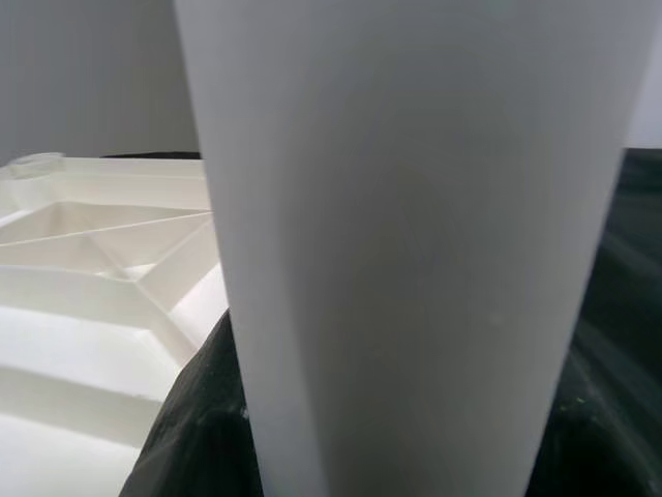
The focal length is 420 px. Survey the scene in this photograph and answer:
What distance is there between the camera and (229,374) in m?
0.064

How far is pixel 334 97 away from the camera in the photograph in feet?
0.157

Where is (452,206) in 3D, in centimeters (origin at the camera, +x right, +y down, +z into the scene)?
(1.5, -0.5, 5.1)

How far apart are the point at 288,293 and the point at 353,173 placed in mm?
19

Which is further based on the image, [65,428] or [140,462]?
[65,428]

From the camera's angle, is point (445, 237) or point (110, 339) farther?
point (110, 339)

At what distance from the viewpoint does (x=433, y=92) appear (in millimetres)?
47

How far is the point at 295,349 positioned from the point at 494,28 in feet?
0.155

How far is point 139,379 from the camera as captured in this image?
0.209m

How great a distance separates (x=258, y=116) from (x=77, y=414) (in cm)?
19.8

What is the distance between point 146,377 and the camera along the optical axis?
210 mm

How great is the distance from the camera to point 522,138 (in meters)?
0.048

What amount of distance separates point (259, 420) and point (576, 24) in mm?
66

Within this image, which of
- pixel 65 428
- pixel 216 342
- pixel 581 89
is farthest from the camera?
pixel 65 428

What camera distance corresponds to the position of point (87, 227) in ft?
1.227

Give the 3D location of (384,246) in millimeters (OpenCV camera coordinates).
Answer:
(7, 0, 53)

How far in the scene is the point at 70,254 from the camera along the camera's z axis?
0.322m

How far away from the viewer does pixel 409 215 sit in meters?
0.052

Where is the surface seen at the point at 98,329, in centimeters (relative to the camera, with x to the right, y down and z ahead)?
(-13.8, 5.1, 24.6)

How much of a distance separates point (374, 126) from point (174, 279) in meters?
0.260

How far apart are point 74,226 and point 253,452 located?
38.8cm

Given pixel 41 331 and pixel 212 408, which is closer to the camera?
pixel 212 408

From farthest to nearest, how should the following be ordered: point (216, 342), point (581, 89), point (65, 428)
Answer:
point (65, 428) > point (216, 342) > point (581, 89)
